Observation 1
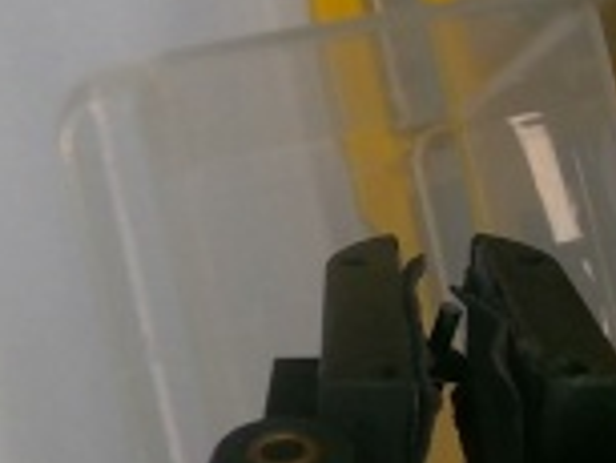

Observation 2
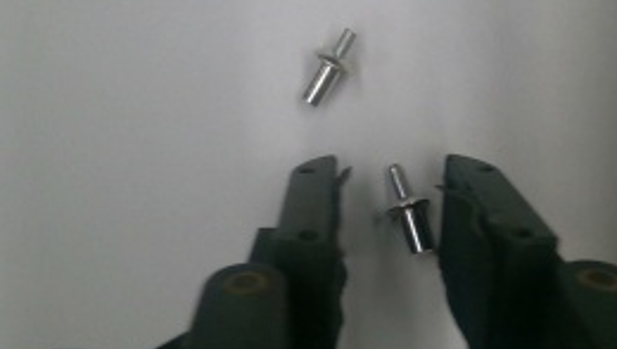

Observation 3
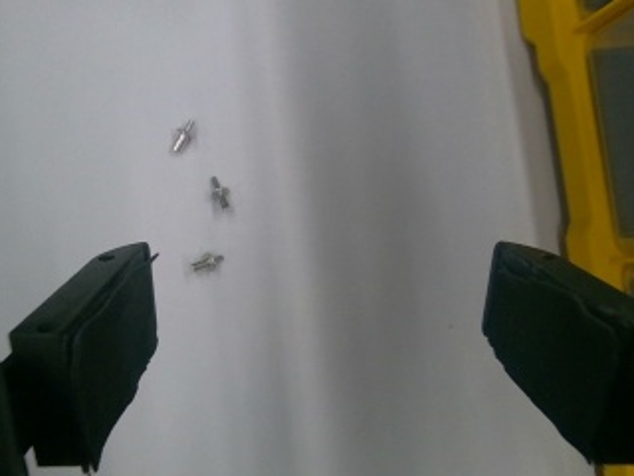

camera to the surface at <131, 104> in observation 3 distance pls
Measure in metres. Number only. 0.20
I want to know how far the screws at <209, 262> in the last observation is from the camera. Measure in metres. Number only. 0.20
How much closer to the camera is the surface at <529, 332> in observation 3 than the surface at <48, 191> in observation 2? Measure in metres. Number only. 0.03
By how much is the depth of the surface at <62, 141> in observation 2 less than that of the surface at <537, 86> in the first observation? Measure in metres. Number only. 0.04
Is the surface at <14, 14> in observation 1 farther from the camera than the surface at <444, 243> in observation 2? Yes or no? yes
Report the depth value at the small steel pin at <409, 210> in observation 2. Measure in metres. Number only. 0.11
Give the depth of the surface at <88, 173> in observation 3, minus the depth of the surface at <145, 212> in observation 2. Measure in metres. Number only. 0.08
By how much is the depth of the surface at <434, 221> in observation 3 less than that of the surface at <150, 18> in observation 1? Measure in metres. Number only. 0.09
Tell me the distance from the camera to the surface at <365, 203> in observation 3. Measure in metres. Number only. 0.23
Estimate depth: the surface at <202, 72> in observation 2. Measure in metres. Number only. 0.11
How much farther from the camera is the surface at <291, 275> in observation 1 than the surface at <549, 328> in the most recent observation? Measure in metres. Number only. 0.24
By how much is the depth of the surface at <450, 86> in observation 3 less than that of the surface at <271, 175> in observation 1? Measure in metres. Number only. 0.07
